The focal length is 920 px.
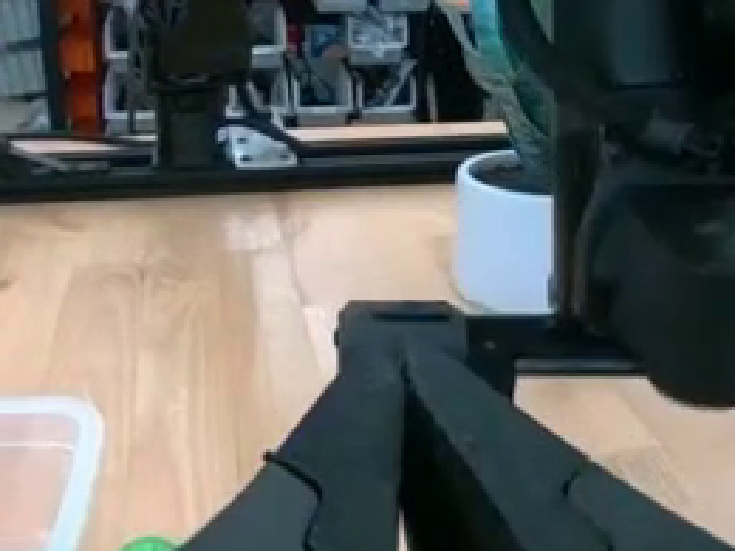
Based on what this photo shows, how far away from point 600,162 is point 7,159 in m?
0.542

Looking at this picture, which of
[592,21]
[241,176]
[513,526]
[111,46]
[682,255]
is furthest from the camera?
[111,46]

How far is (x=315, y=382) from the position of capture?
17.63 inches

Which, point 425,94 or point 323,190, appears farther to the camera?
point 425,94

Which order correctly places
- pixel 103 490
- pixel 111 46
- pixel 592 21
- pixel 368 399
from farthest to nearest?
pixel 111 46 > pixel 103 490 > pixel 592 21 > pixel 368 399

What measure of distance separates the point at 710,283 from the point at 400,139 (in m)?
0.583

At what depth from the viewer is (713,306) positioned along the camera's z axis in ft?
0.636

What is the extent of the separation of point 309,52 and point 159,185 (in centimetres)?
165.6

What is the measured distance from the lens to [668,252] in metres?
0.202

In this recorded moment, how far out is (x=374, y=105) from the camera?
2.307 m

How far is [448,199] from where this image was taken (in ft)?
2.246

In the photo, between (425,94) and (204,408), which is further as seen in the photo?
(425,94)

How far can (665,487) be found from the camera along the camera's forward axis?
381 millimetres

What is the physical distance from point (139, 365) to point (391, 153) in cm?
35.0

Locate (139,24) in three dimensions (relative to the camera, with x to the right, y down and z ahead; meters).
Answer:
(-0.165, -0.182, 0.642)

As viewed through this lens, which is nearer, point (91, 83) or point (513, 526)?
point (513, 526)

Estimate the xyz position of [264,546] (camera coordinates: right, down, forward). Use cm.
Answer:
(-0.7, 1.8, 6.1)

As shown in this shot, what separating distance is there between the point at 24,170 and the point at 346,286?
0.287 m

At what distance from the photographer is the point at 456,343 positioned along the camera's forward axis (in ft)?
0.751

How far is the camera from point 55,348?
46.9 centimetres

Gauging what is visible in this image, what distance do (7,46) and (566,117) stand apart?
260.6cm

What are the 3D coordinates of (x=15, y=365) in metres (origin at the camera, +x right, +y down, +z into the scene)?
(-0.178, 0.045, 0.453)

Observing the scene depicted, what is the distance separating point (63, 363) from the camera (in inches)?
17.88
